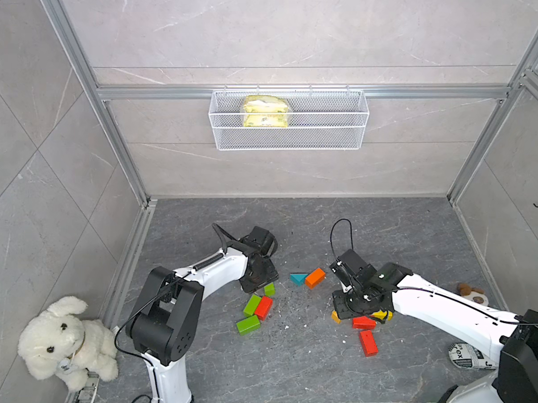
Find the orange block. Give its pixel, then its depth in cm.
(316, 277), 98.1 cm
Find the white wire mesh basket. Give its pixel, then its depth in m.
(315, 123), 0.901 m
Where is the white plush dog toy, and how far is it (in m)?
(57, 342), 0.712 m
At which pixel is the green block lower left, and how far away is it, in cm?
(244, 326), 88.7 cm
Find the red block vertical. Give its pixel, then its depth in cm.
(369, 345), 86.9 cm
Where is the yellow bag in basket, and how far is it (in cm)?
(260, 111), 89.2 cm
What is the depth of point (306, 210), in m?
1.20
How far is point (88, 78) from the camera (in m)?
0.89
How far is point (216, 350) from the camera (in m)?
0.87
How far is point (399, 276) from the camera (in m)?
0.59
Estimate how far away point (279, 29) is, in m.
0.82
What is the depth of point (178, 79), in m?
0.92
